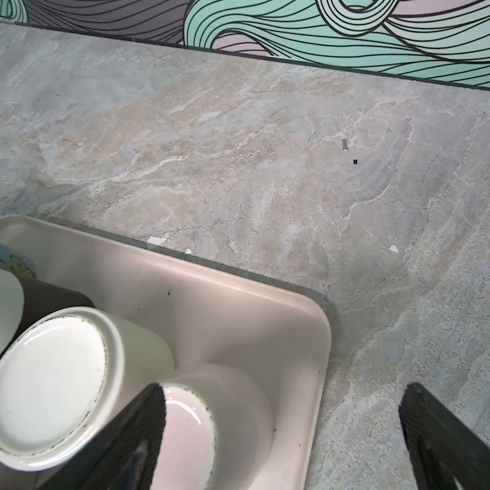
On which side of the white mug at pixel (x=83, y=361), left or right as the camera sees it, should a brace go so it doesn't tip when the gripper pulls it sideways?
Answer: right
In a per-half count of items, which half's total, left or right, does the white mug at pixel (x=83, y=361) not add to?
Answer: right
